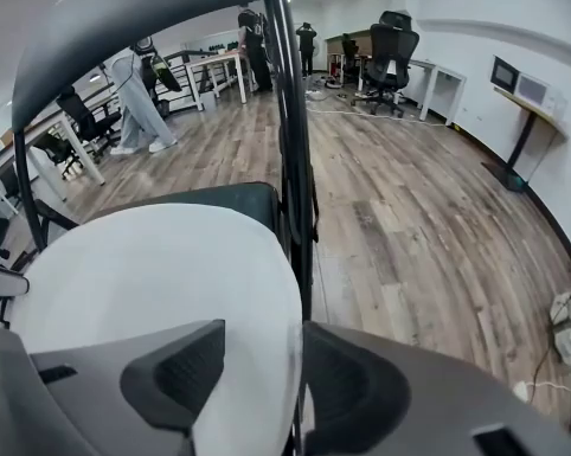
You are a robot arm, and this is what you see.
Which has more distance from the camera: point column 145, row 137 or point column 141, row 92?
Point column 145, row 137.
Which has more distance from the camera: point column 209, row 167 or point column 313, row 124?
Point column 313, row 124.
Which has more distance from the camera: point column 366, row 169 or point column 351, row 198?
Point column 366, row 169.
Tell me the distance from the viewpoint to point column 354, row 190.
88.0 centimetres.
